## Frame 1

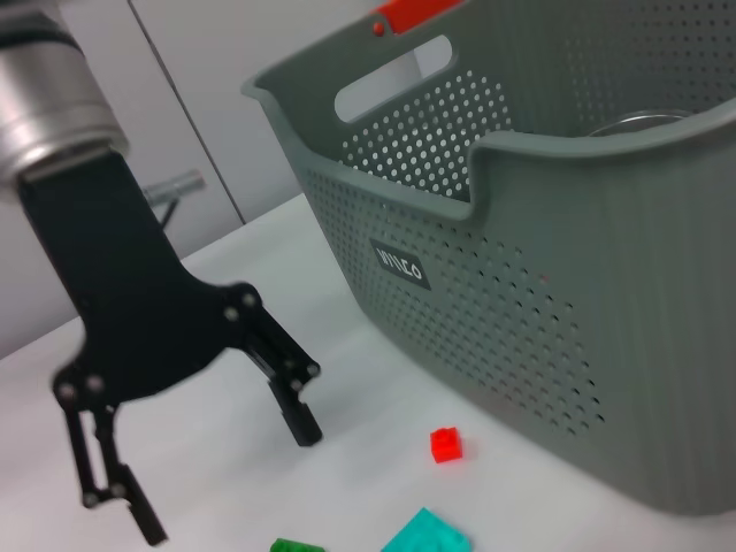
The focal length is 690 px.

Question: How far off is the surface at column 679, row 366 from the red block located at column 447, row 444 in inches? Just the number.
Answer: 6.5

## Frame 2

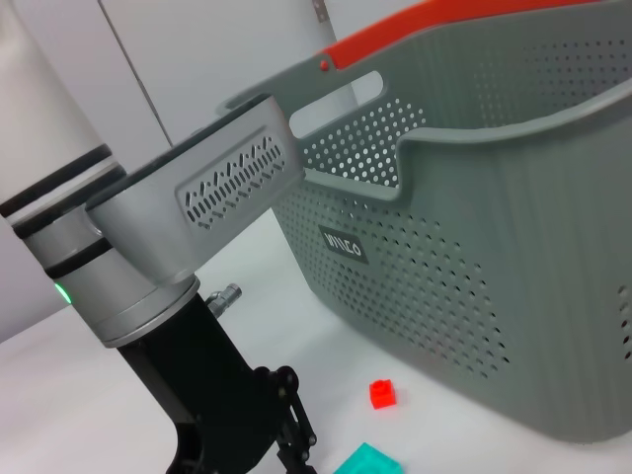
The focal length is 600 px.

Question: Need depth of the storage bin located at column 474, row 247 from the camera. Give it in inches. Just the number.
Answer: 11.2

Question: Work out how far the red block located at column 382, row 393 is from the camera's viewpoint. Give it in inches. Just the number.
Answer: 16.0

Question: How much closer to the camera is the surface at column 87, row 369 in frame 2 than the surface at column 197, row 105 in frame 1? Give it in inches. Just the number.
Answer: 6.0

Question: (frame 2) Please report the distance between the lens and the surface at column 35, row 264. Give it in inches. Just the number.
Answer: 29.9

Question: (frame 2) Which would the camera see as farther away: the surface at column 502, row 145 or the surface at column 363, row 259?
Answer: surface at column 363, row 259

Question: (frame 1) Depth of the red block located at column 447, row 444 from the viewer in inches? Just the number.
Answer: 15.3

